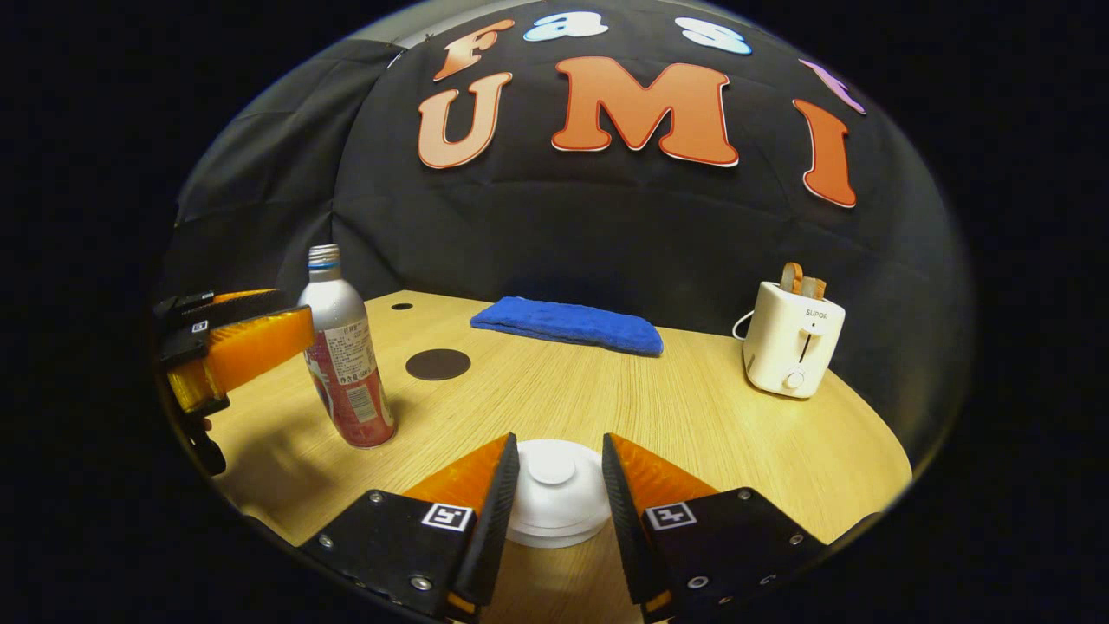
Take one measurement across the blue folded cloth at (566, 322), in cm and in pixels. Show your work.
True span ≈ 37.2 cm
Edges: (484, 309), (660, 338)
Span in the image = √((660 - 484)² + (338 - 309)²) = 178 px
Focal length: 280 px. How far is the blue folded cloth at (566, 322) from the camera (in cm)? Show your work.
Distance from the camera = focal length × true span / span in the image = 280 × 37.2 / 178 = 58.5 cm
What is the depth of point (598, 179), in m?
0.517
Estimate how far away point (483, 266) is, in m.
0.706
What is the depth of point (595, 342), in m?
0.506
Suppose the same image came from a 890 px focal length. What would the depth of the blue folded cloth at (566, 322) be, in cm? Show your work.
Distance from the camera = focal length × true span / span in the image = 890 × 37.2 / 178 = 186.0 cm
